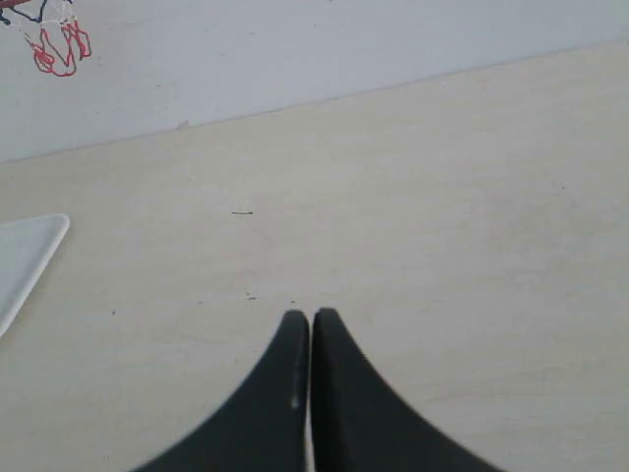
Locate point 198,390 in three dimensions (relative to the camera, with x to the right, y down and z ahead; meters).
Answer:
(-0.075, 0.113, 0.316)

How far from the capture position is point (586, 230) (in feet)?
1.178

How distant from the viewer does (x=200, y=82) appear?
64.7cm

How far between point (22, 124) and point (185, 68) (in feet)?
0.826

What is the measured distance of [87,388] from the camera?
1.111 ft

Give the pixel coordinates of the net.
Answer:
[54, 40]

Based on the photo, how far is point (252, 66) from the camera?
63.6 cm

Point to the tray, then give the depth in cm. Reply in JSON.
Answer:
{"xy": [25, 251], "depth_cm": 49.6}

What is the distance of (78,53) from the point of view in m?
0.627

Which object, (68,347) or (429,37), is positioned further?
(429,37)

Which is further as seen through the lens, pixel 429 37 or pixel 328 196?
pixel 429 37

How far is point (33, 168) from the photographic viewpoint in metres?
0.675

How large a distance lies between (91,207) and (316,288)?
1.037ft

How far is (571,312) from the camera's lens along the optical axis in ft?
0.999

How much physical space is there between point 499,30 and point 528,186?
288 millimetres

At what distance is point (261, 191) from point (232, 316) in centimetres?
17.1

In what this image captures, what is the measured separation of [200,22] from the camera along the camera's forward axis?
608 millimetres

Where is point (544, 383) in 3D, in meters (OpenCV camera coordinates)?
(0.128, 0.093, 0.270)

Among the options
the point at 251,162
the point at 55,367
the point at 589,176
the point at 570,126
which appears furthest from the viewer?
the point at 251,162
